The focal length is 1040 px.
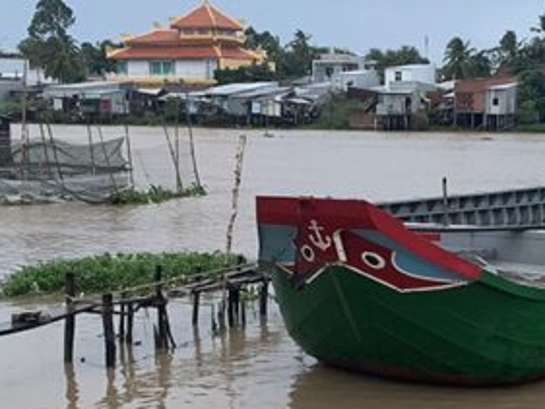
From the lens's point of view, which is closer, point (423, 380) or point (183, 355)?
point (423, 380)

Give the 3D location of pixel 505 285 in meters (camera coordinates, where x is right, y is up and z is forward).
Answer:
(2.12, -0.75, 9.30)

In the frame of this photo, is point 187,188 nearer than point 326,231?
No

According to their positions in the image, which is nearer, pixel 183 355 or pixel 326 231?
pixel 326 231

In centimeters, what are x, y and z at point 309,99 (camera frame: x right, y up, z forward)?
(257, 721, 7179)

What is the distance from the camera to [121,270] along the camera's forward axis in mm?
15811

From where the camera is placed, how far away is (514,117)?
207 feet

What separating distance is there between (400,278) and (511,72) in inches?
2626

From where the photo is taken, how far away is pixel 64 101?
74870 mm

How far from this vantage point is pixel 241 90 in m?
73.3

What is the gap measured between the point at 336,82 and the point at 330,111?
591cm

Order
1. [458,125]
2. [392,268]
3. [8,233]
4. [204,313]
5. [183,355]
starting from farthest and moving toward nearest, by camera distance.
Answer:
[458,125]
[8,233]
[204,313]
[183,355]
[392,268]

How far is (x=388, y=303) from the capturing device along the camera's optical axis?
9446 millimetres

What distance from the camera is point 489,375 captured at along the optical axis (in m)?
9.86

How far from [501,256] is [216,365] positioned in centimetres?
347

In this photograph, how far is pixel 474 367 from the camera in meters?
9.75

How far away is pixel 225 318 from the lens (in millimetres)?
13697

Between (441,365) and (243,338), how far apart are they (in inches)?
154

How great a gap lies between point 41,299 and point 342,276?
7498 millimetres

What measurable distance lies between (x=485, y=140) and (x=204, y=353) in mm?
48293

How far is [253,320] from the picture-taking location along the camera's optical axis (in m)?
14.2

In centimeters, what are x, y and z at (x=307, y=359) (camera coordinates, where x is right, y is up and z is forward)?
(40, -177, 1187)

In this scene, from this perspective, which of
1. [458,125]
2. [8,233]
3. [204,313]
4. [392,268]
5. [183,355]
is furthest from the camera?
[458,125]
